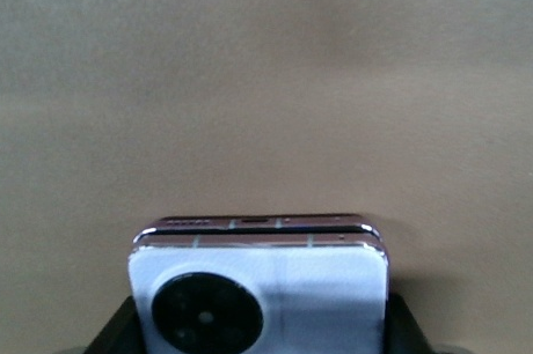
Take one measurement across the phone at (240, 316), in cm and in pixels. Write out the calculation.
Real span: about 7.3 cm
Edges: (139, 316), (384, 316)
Span in pixels = 384 - 139 = 245 px
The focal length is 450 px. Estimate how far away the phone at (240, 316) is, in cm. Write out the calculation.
Distance from the camera = focal length * real span / span in pixels = 450 * 7.3 / 245 = 13.4 cm
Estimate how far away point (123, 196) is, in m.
0.136
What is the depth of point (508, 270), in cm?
14.0
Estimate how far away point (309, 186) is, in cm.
13.2
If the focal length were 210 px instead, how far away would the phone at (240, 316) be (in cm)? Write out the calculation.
Distance from the camera = focal length * real span / span in pixels = 210 * 7.3 / 245 = 6.3 cm
